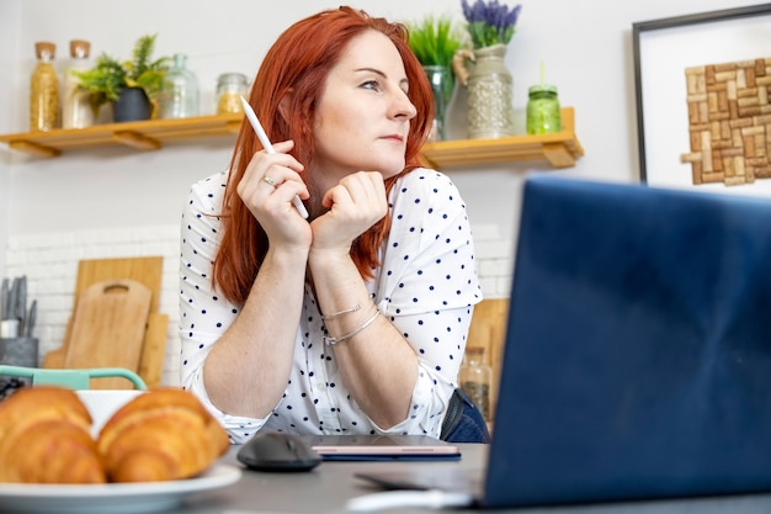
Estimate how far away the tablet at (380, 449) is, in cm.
84.2
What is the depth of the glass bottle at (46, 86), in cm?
344.7
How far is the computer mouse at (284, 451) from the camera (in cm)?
69.3
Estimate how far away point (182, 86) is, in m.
3.270
